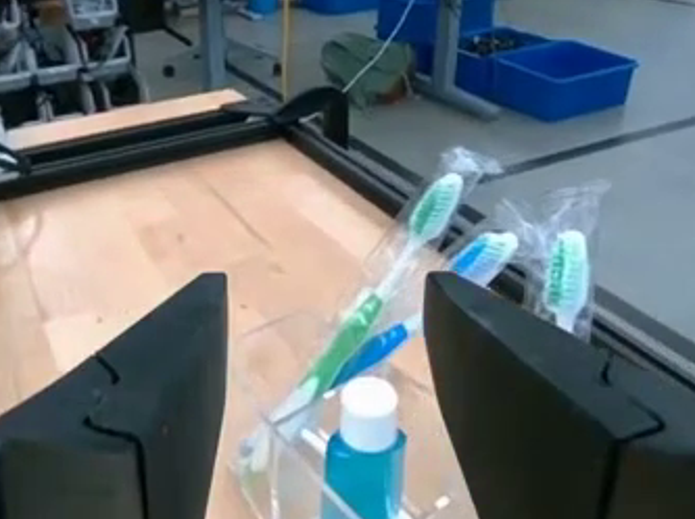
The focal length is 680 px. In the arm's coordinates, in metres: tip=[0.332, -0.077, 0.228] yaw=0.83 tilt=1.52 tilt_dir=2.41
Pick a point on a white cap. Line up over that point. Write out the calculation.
White cap: pixel (368, 413)
Going straight down, the gripper lands: below the image
Error right in the image ≈ 0.023 m
Error up in the image ≈ 0.116 m
Image right, in the arm's axes = (cos(yaw), sin(yaw)) = (cos(0.83), sin(0.83)) = (0.675, 0.738)
Image up, in the arm's axes = (-sin(yaw), cos(yaw)) = (-0.738, 0.675)
Move = error right × image right + error up × image up = 0.023 × (0.675, 0.738) + 0.116 × (-0.738, 0.675) = (-0.070, 0.095) m
Target = tip + move = (0.332, -0.077) + (-0.070, 0.095) = (0.262, 0.018) m
Length of the move = √((-0.070)² + 0.095²) = 0.118 m
Lined up already (within 0.02 m)? 0.118 ≥ 0.02, so no
